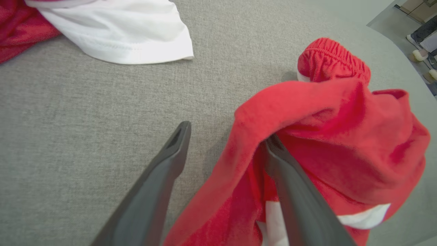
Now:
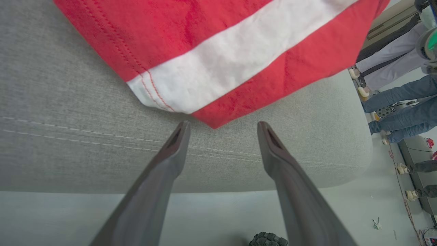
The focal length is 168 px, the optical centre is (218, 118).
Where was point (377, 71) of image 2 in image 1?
out of view
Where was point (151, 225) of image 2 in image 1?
on the gripper
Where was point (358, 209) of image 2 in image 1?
out of view
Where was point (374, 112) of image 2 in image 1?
out of view
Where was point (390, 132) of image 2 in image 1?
out of view
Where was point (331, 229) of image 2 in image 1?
on the gripper
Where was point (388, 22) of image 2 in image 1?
out of view
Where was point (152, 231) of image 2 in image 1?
on the gripper
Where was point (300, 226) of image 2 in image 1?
on the gripper
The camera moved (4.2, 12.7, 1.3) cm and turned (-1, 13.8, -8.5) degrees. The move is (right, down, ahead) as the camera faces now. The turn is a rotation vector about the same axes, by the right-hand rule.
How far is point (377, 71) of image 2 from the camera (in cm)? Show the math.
In image 1: out of view, so can't triangulate
Depth by eye ≈ 151.6 cm
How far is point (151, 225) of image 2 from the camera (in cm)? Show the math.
In image 1: it moves with the camera, so can't triangulate
Depth by eye ≈ 5.8 cm
